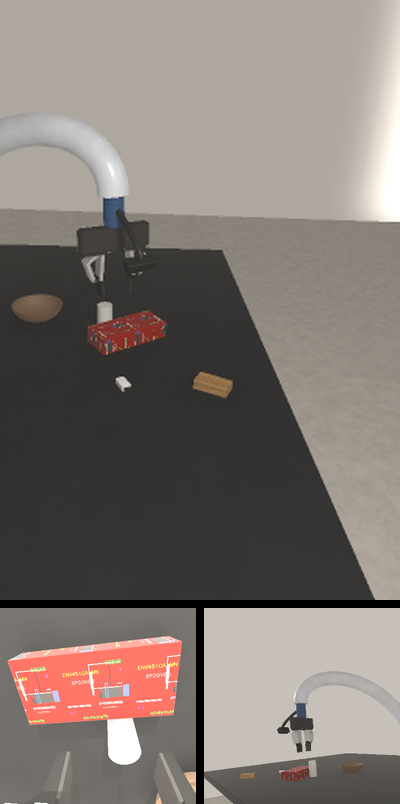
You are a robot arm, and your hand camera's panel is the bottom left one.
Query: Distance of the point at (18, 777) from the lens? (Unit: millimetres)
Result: 290 mm
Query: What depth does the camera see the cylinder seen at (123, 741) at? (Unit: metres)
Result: 0.162 m
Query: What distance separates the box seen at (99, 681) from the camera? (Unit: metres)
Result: 0.165 m
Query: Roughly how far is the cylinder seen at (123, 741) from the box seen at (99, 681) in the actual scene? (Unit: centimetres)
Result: 6.1 cm
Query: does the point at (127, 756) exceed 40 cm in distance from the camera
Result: no
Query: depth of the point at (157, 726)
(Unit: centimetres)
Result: 23.1 cm
